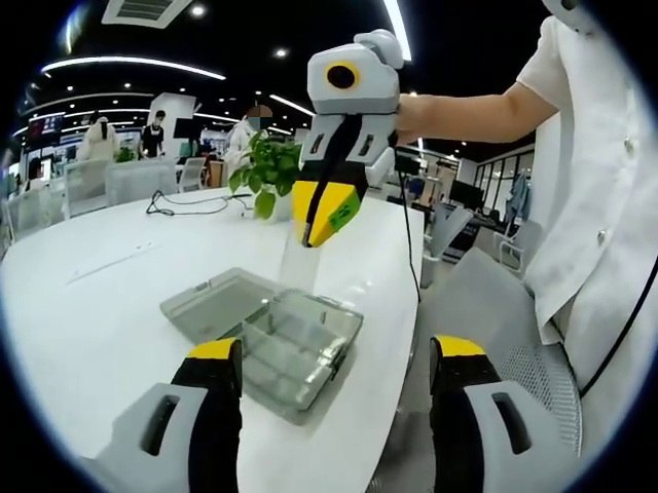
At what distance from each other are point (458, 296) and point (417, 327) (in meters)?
0.09

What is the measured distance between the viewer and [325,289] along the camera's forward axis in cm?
39.8

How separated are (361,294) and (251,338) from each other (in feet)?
0.77

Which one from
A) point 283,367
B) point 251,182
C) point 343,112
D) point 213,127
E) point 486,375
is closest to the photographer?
point 486,375

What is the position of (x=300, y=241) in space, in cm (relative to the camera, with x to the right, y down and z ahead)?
(-2.2, -0.2, 14.6)

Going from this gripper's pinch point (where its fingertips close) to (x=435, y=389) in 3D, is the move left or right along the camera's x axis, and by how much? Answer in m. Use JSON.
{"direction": "right", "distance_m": 0.044}

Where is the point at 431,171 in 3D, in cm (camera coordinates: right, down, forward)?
(263.5, -201.1, 518.8)

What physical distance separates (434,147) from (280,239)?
19.712 ft

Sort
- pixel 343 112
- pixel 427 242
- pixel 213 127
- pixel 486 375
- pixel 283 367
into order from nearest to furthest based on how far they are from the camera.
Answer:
pixel 486 375 → pixel 343 112 → pixel 283 367 → pixel 427 242 → pixel 213 127

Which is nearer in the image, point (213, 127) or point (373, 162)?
point (373, 162)

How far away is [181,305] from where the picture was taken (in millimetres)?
234

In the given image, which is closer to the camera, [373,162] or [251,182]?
[373,162]

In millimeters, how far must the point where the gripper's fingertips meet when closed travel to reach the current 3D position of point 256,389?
101

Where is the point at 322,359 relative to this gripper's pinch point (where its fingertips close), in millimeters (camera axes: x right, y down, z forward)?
(-17, 83, 125)

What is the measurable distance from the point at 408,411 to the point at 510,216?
116.29 inches

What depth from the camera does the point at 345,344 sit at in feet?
0.72

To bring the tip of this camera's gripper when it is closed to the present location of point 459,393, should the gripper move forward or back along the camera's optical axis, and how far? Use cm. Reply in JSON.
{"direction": "back", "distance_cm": 5.9}

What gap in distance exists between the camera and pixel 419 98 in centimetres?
19.3

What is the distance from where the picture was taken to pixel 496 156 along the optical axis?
4222 millimetres

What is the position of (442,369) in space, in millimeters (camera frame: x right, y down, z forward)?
(49, 56, 77)

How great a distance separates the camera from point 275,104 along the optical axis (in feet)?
14.59

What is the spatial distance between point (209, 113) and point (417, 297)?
6.05 metres

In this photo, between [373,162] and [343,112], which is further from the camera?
[343,112]

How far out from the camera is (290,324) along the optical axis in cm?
29.2

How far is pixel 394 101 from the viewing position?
0.15 metres

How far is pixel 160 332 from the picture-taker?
20.3 cm

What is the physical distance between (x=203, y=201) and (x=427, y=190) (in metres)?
5.22
